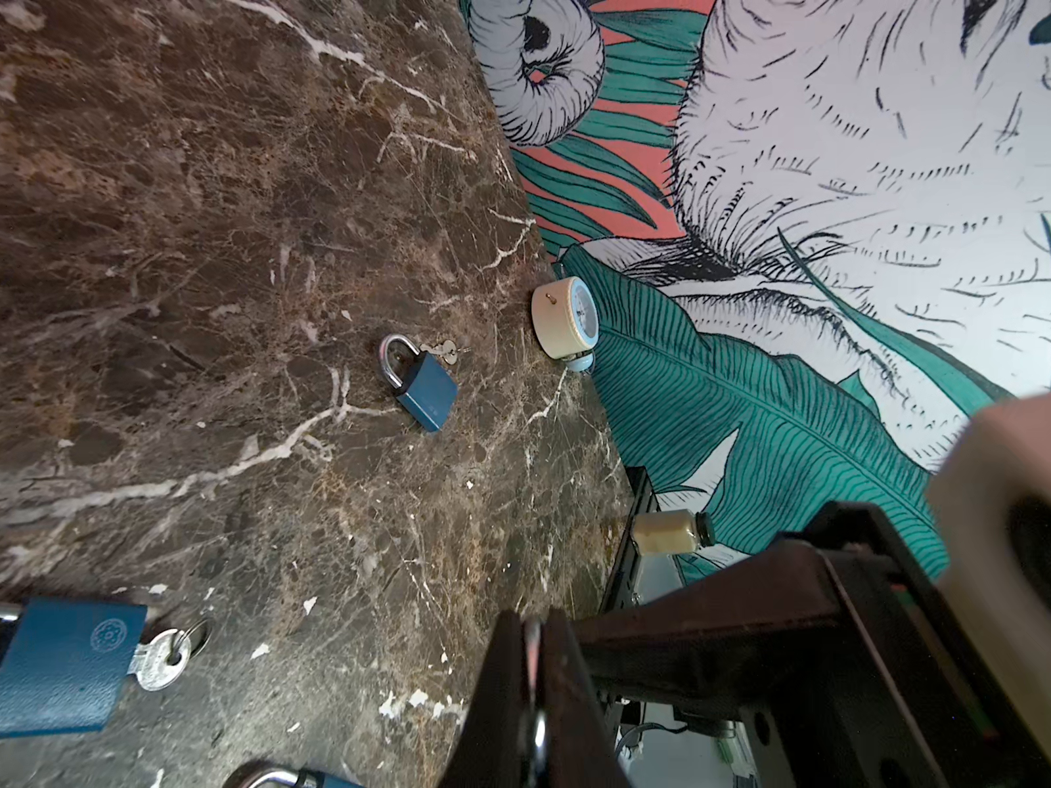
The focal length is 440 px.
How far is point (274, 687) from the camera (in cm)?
21.3
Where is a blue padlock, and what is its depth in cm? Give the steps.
Location: (425, 392)
Endpoints: (397, 398), (437, 359)
Size in pixels = √((437 − 397)² + (398 − 359)²) = 56 px
True size ≈ 4.3 cm
Distance = focal length × true size ÷ size in pixels = 440 × 4.3 ÷ 56 = 33.8 cm
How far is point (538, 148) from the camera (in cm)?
63.4
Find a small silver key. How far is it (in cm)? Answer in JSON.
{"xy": [154, 671], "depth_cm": 17.3}
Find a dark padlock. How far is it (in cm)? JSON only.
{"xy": [53, 687], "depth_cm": 14.6}
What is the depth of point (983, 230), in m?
0.475
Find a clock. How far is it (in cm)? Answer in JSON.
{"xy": [565, 316], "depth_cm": 49.5}
